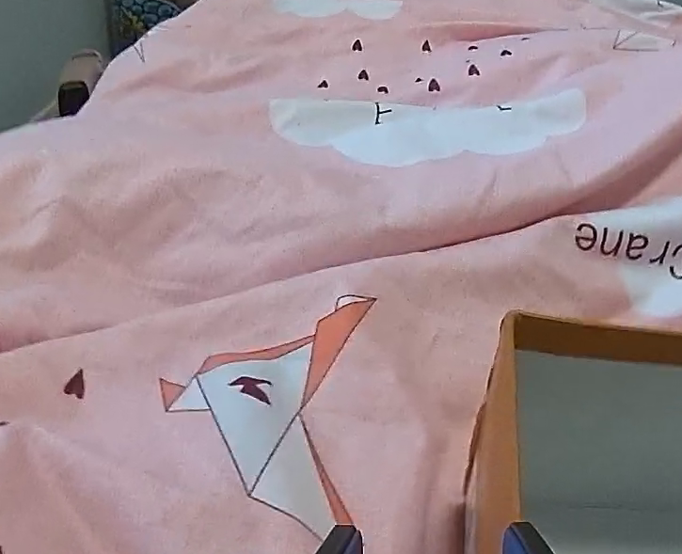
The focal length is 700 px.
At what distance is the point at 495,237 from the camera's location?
395 millimetres

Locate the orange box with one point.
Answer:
[490, 498]

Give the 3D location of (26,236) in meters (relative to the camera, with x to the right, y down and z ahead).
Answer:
(-0.171, -0.026, 0.354)

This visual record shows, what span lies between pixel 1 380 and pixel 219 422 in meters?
0.101

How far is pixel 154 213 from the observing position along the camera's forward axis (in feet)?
1.235

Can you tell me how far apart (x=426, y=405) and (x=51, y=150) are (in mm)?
263

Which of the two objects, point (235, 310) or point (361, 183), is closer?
point (235, 310)

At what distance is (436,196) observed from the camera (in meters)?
0.402

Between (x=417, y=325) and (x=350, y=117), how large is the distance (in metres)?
0.202

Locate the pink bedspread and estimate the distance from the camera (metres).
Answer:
(207, 235), 0.376 metres

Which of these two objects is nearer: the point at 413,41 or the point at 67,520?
the point at 67,520

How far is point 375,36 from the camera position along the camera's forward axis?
0.692 meters

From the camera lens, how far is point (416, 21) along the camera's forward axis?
0.718m

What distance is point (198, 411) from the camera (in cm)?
29.1

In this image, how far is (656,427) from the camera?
254 millimetres

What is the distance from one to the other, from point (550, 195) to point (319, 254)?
0.148 metres

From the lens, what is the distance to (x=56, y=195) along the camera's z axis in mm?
369

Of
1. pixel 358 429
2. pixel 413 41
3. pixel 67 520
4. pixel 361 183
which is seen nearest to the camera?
pixel 67 520

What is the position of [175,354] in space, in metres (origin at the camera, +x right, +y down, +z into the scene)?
(-0.078, 0.034, 0.321)
